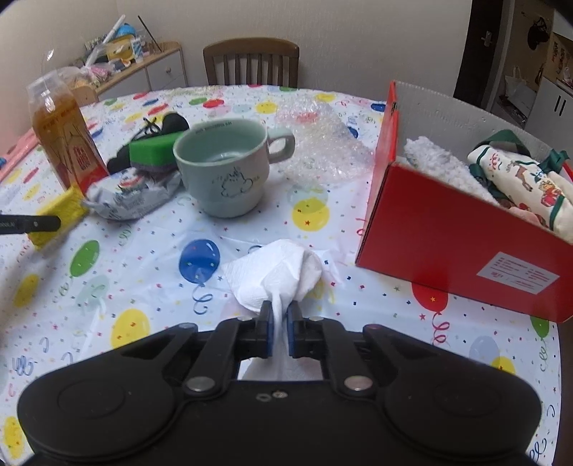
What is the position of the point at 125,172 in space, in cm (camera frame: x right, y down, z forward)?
(-20.1, -7.8, 28.6)

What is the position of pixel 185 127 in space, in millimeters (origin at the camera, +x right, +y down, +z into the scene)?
(-144, -153, 343)

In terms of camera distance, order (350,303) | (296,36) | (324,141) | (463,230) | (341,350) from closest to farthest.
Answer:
(341,350) → (463,230) → (350,303) → (324,141) → (296,36)

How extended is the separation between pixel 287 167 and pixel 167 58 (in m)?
1.053

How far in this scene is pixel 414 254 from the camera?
0.190 metres

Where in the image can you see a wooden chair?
(251, 60)

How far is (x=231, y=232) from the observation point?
25.3 cm

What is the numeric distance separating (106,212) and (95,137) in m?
0.326

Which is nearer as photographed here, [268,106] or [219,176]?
[219,176]

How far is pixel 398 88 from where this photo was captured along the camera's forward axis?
27.4cm

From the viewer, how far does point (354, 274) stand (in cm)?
22.3

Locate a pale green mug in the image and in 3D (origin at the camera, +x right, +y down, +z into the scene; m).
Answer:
[226, 172], at (-0.049, -0.050, 0.211)

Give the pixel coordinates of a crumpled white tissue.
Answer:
(283, 272)

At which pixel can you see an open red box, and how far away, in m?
(448, 233), 0.158 m

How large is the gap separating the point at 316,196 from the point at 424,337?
17.8cm

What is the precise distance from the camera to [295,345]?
93 millimetres

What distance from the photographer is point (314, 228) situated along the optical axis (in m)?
0.257

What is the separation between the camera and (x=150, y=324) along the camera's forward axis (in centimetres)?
18.9

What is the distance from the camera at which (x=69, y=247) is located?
24.0 cm

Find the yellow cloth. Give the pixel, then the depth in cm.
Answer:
[64,211], 24.2 cm

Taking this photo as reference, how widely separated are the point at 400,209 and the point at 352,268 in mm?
80
